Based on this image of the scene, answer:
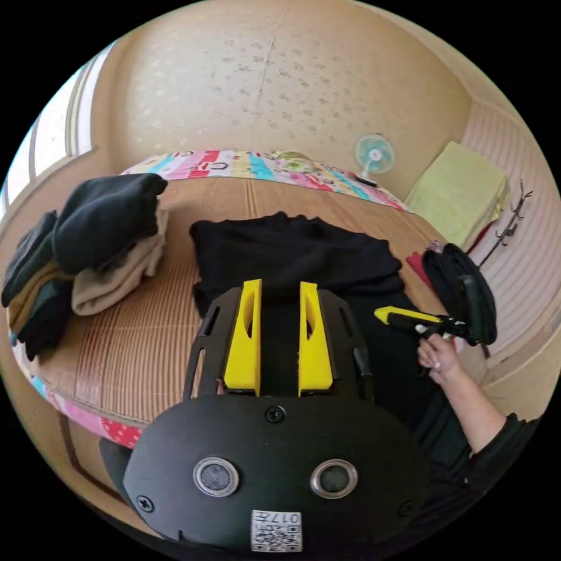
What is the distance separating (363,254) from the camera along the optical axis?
466 millimetres

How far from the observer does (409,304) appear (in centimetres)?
38.6

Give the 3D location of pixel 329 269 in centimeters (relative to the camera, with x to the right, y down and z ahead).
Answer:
(11.3, -4.0, 39.2)

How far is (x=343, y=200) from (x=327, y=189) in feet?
0.505

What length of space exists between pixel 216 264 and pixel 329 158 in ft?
6.173

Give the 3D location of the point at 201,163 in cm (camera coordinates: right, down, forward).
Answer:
(-59.3, -87.8, 91.1)

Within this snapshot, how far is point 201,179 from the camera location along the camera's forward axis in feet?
2.355

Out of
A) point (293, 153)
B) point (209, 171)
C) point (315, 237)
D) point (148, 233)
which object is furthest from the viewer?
point (293, 153)

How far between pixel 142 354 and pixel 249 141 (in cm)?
185.1

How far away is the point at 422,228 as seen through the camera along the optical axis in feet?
3.099

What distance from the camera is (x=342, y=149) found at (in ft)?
4.492

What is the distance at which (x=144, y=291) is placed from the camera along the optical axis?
0.933 feet

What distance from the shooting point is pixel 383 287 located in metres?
0.397

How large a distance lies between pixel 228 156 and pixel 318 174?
0.792 m

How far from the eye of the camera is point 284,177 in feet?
3.054

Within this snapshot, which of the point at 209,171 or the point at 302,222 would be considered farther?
the point at 209,171

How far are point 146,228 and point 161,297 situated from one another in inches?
5.62

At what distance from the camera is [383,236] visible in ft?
2.159

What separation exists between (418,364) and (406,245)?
634 millimetres

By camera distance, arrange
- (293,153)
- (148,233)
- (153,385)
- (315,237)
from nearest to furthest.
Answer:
(153,385)
(148,233)
(315,237)
(293,153)

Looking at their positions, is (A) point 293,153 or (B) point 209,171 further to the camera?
(A) point 293,153

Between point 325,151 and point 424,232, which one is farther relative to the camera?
point 325,151

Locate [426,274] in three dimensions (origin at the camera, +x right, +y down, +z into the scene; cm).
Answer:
(55.0, -4.2, 48.4)
